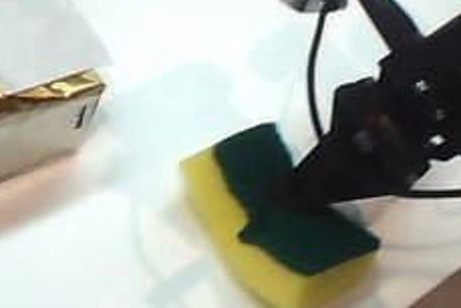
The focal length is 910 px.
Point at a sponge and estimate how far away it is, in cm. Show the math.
Pixel: (296, 256)
Opposite edges: (208, 149), (338, 294)
Size in pixels = √((338 − 208)² + (294 − 149)²) = 195 px
Real size ≈ 10.4 cm
Distance = focal length × real size / size in pixels = 910 × 10.4 / 195 = 48.5 cm
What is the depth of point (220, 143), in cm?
48.4
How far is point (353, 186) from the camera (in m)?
0.46
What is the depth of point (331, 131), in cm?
45.8
